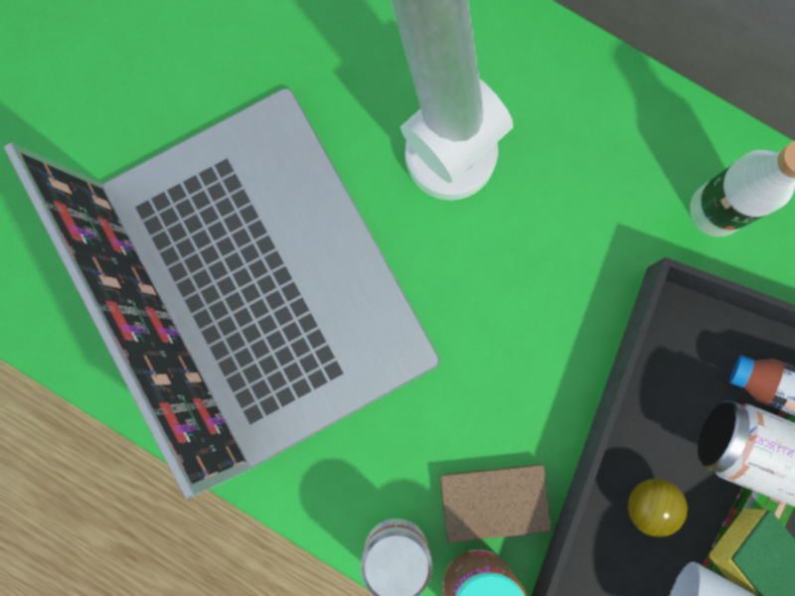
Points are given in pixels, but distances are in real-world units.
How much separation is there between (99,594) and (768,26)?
144.8 cm

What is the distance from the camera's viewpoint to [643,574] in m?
1.06

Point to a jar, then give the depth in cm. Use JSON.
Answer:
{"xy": [750, 449], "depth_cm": 95.1}

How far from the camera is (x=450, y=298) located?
109.5 centimetres

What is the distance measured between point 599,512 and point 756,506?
15.6 centimetres

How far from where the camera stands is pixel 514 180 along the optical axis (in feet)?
3.64

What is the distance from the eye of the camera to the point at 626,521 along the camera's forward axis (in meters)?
1.07

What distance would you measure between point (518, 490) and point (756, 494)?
240mm

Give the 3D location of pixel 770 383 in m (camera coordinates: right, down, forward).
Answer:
(0.368, 0.085, 1.011)

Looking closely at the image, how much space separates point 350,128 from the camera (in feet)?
3.66

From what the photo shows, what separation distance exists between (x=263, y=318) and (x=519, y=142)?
1.099 ft

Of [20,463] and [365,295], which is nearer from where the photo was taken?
[365,295]

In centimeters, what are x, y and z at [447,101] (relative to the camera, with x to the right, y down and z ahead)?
(4.3, -16.9, 88.2)

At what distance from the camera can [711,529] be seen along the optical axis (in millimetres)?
1066

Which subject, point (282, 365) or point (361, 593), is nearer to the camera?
point (282, 365)

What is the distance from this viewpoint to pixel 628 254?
1101 millimetres

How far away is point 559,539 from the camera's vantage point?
40.19 inches

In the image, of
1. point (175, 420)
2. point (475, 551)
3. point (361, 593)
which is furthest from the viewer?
point (361, 593)

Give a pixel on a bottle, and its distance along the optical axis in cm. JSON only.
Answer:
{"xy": [767, 381], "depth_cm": 101.2}
